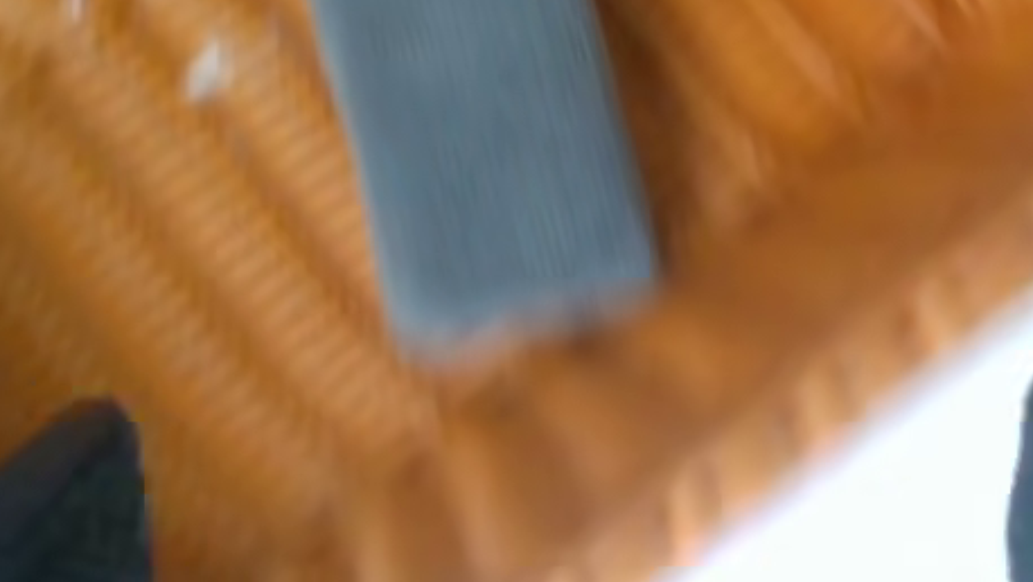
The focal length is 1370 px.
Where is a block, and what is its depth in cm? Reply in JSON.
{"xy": [461, 53], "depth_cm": 28.1}
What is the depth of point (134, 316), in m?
0.299
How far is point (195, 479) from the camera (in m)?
0.294
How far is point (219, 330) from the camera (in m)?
0.298
